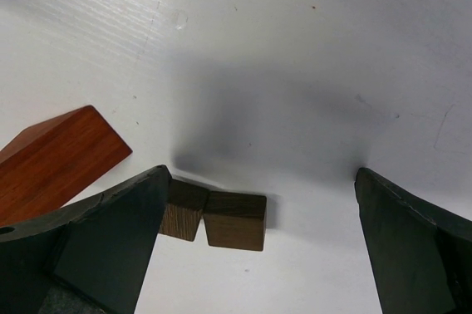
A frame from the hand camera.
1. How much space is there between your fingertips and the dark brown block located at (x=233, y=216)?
2.6 cm
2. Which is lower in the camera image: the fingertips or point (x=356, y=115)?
the fingertips
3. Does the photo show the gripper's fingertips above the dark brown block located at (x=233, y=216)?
yes
